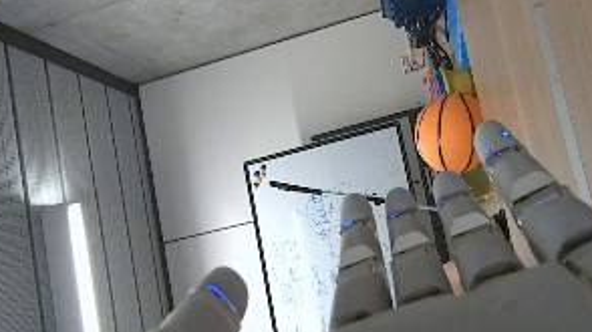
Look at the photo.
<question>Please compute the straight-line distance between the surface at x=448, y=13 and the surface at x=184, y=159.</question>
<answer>6.4 feet.</answer>
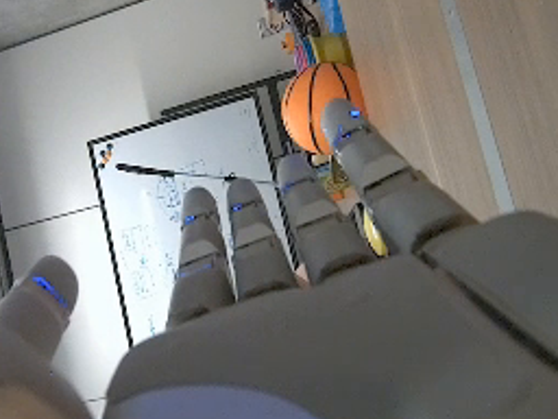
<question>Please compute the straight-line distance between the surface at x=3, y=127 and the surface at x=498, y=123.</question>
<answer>7.8 feet.</answer>
